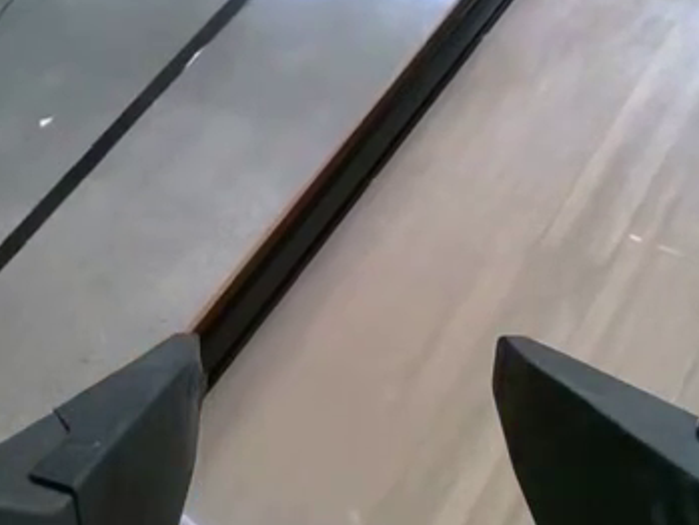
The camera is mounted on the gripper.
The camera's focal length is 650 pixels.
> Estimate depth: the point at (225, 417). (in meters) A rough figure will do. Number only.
0.32
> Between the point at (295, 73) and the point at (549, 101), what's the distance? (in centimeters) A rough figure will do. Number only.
144
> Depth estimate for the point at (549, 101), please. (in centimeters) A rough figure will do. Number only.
38
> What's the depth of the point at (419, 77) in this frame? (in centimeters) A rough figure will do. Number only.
40
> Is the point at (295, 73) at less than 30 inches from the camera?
no
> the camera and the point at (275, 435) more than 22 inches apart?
no
